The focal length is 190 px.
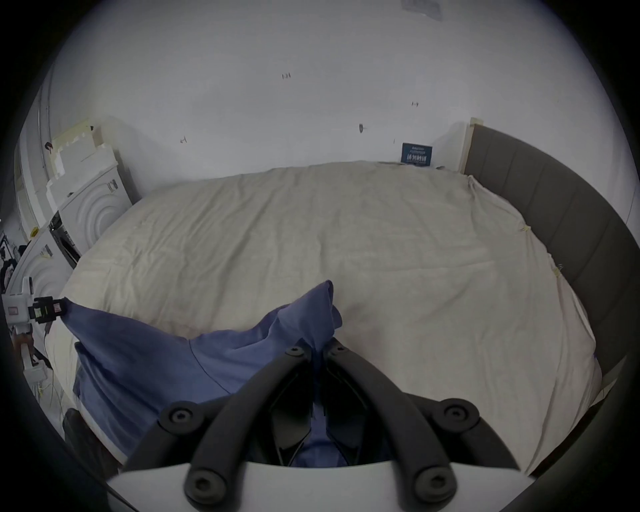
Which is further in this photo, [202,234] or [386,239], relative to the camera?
[202,234]

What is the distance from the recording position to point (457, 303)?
275mm

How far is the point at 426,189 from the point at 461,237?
10.91 inches

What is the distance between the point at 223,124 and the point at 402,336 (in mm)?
1129

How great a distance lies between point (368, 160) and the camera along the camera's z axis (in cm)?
88.6

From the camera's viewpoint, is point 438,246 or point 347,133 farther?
point 347,133

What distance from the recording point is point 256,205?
0.561 metres

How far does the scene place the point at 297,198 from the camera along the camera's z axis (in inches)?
22.55

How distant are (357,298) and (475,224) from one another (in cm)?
43.8

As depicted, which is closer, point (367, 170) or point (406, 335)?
point (406, 335)

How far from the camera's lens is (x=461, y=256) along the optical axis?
1.149 feet

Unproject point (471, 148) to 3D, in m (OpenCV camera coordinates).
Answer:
(0.770, -0.547, 0.656)

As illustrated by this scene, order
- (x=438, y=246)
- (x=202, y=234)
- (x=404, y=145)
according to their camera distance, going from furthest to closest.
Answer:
(x=404, y=145) > (x=202, y=234) > (x=438, y=246)

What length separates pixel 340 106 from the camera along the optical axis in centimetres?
70.5

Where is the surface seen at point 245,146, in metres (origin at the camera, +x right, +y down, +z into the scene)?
(-0.389, -0.572, 0.836)

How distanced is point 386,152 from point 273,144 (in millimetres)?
578

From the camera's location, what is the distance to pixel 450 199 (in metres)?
0.533

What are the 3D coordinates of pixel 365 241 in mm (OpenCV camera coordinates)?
(98, -32, 402)

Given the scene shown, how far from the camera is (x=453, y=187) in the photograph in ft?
1.986

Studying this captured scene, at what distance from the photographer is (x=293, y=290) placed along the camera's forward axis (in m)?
0.324

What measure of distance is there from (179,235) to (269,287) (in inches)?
15.36

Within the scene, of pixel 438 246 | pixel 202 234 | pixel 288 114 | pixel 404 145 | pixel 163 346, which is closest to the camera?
pixel 163 346

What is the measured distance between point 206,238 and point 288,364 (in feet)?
1.599
